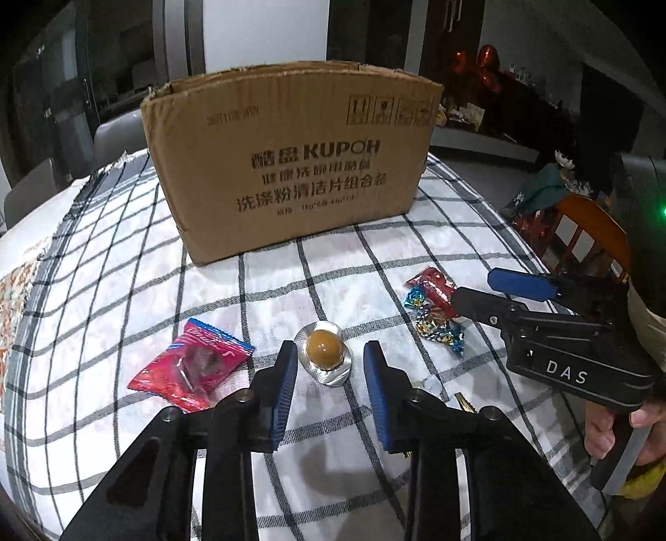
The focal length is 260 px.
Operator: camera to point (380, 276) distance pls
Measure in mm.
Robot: 217 mm
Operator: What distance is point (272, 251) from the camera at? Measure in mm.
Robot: 229 mm
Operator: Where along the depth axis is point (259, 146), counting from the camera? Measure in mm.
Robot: 151 mm
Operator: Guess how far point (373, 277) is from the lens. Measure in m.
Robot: 0.216 m
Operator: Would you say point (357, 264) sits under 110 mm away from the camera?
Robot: no
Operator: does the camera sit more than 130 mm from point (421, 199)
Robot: yes
